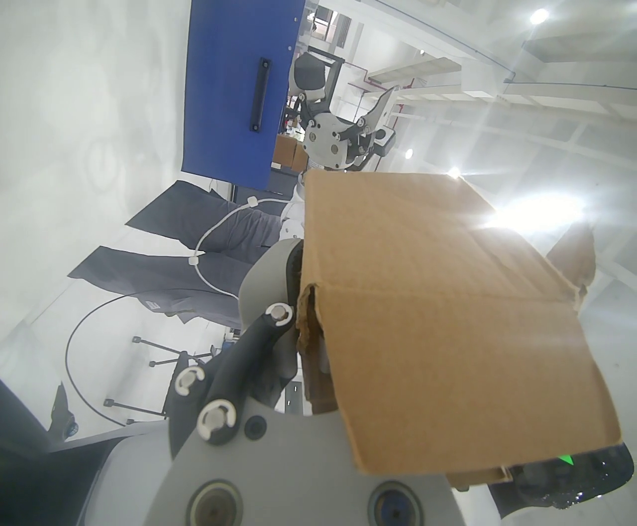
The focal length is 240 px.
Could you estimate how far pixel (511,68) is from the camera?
approx. 4.25m
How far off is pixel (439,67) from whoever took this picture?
approx. 5.23m
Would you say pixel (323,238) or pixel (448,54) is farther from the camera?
pixel (448,54)
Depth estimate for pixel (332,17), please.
approx. 5.22m
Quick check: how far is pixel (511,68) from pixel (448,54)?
approx. 1.29m
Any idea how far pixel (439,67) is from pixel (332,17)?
approx. 2.77m
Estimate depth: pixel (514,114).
approx. 4.51m
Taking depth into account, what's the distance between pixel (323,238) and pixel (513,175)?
approx. 6.20m
